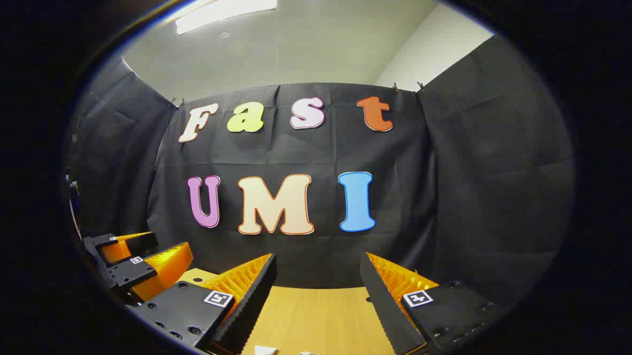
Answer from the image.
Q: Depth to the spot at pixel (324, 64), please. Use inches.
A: Its depth is about 75.4 inches.
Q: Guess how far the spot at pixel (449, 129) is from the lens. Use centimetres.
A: Somewhere near 70.0 centimetres.
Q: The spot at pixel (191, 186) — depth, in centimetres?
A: The depth is 82.0 centimetres.
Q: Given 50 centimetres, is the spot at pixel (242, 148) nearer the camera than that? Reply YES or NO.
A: NO
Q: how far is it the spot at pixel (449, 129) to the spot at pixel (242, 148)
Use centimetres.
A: Around 117.5 centimetres, point to point.
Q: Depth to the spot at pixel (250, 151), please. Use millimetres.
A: Its depth is about 878 millimetres.
